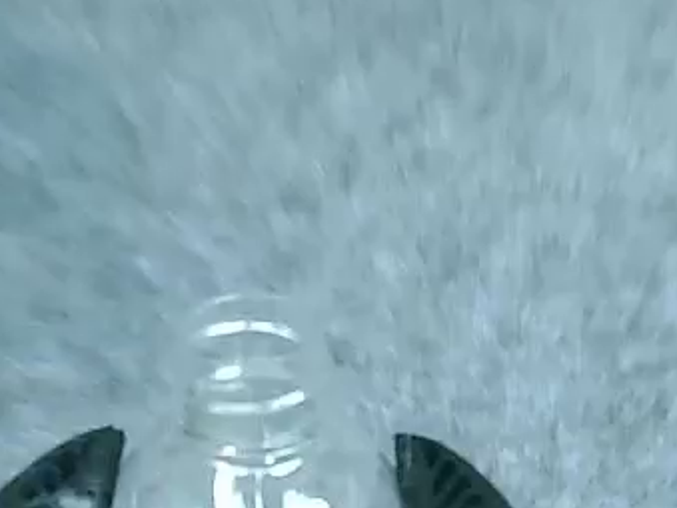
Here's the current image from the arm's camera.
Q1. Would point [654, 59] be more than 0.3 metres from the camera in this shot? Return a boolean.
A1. false

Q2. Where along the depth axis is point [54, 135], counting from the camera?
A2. 0.190 metres

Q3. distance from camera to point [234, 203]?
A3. 0.198 metres

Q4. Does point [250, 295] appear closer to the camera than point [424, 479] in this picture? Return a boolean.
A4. false

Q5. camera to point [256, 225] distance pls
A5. 0.200 metres

